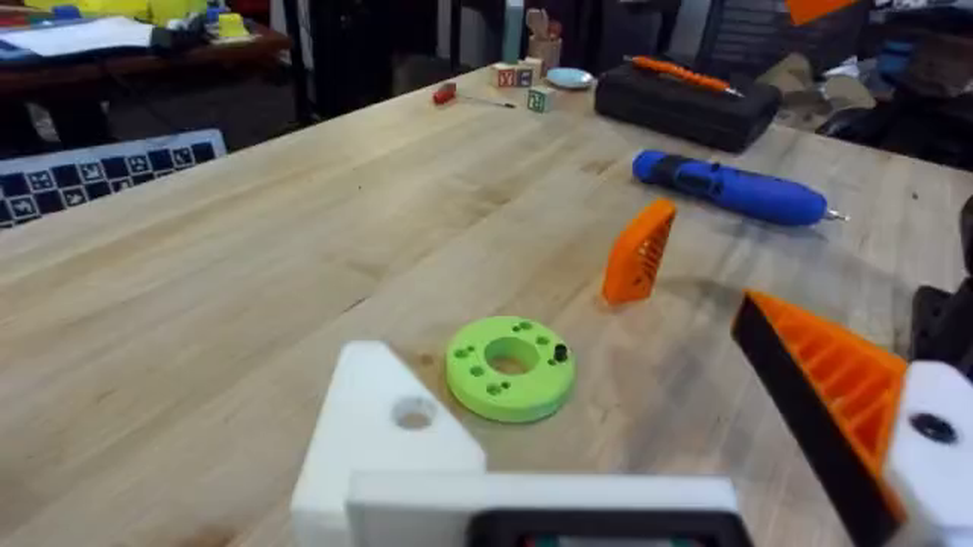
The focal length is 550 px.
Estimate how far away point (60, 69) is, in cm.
116.2
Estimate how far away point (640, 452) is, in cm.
35.0
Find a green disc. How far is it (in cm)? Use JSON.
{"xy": [511, 397], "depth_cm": 35.3}
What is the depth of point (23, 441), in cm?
32.6
